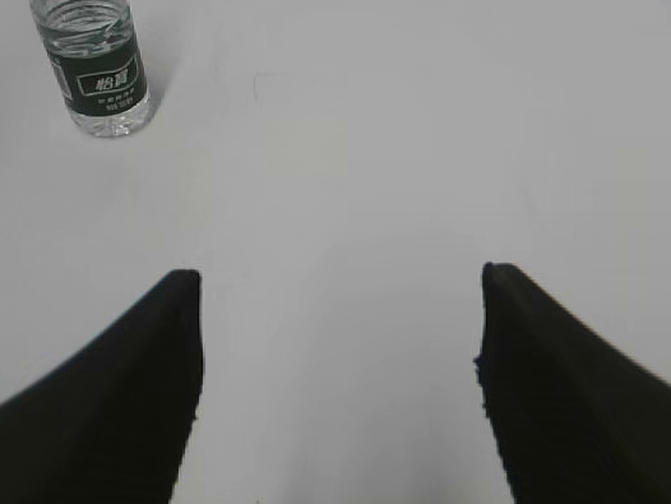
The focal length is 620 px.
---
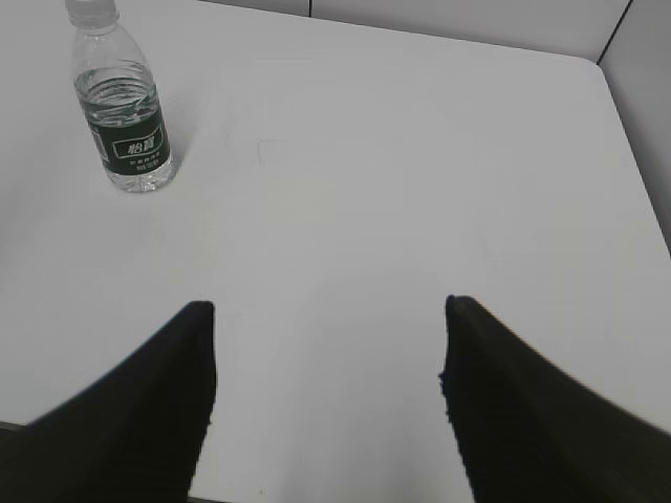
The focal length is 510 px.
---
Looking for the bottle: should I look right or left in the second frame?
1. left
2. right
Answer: 1
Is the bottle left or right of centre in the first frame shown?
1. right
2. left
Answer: 2
